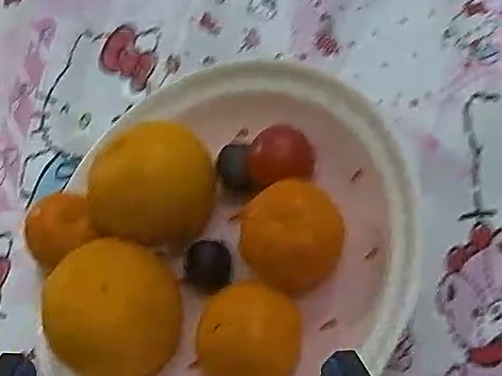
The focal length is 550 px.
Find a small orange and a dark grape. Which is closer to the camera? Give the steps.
Small orange: at (290, 228), depth: about 20.4 cm
Dark grape: at (207, 259), depth: about 24.4 cm
Depths: 20.4 < 24.4
Answer: small orange
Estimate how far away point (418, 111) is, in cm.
21.9
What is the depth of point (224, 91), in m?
0.268
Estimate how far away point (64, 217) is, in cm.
26.3
